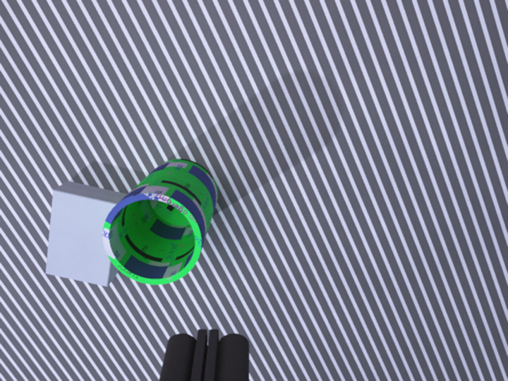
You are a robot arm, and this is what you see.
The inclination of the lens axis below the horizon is 73°.
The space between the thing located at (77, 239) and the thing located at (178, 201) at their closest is 0.6 inches.
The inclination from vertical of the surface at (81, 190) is 0°.
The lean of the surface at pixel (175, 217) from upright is 90°.
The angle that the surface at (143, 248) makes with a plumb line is 0°.
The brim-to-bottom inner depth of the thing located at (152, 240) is 3.8 inches.
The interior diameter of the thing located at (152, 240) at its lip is 2.2 inches.
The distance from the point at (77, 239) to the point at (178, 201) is 5.5 inches.
